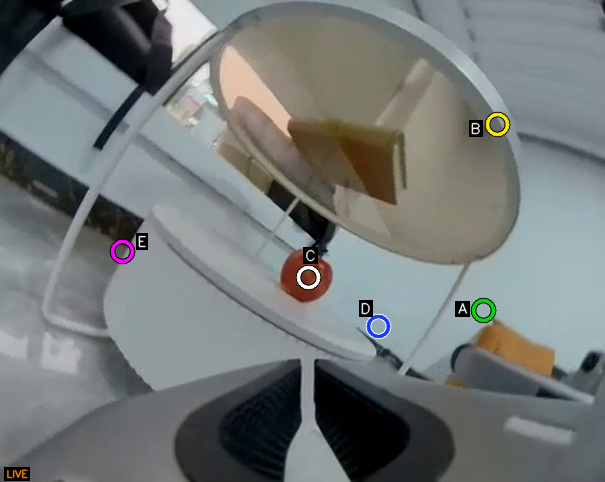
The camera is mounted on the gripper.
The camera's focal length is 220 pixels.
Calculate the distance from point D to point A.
Looks like 898 millimetres.
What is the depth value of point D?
It's about 1761 millimetres away.
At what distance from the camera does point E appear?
Depth: 534 millimetres.
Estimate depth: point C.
Approximately 303 millimetres.
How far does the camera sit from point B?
136 millimetres or so.
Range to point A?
Estimated at 1358 millimetres.
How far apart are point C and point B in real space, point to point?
My estimate is 279 millimetres.
